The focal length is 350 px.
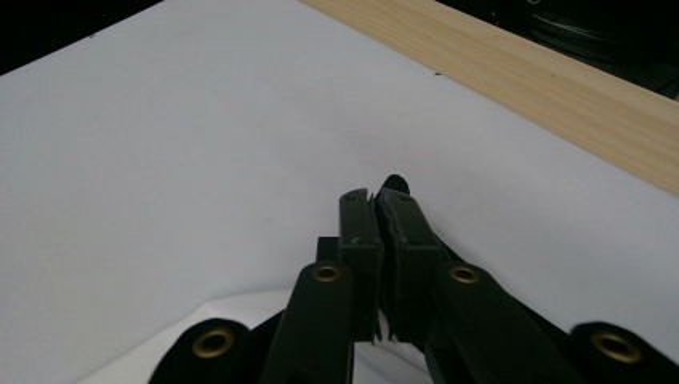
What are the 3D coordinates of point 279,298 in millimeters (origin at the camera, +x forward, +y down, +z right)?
(133, 41, -23)

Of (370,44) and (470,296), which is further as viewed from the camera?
(370,44)

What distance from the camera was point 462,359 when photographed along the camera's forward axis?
2.36 inches

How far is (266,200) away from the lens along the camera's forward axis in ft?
0.53

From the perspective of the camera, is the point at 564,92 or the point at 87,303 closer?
the point at 87,303

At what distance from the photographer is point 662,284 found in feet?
0.43

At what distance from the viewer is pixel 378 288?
3.07 inches

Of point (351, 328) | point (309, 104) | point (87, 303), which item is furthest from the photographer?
point (309, 104)

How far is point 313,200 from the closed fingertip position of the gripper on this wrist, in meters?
0.05

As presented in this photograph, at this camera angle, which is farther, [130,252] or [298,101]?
[298,101]

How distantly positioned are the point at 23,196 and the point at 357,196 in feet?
0.56

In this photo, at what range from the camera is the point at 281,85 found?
205mm

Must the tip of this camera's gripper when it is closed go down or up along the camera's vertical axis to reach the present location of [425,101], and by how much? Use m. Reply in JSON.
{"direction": "up", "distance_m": 0.056}

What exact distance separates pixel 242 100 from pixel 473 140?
128 mm

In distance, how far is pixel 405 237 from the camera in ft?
0.25

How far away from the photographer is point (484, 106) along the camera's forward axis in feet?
0.61

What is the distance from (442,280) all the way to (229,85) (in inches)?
7.18

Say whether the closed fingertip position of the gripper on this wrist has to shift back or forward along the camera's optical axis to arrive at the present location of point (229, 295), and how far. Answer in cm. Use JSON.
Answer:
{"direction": "forward", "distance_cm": 2.4}

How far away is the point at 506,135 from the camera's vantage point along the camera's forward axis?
175 millimetres

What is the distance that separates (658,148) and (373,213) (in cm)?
19.4

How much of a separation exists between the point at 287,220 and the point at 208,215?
3.6 cm

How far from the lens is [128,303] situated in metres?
0.14

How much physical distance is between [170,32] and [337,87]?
0.13 m

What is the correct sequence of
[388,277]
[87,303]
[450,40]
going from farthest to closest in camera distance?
[450,40], [87,303], [388,277]

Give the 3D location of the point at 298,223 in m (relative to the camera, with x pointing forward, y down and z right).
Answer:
(0.153, 0.014, -0.018)

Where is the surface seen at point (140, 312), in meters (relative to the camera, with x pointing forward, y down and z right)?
(0.135, 0.047, -0.077)

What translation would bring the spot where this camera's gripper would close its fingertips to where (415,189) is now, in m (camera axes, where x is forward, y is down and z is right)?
(0.047, -0.008, 0.026)
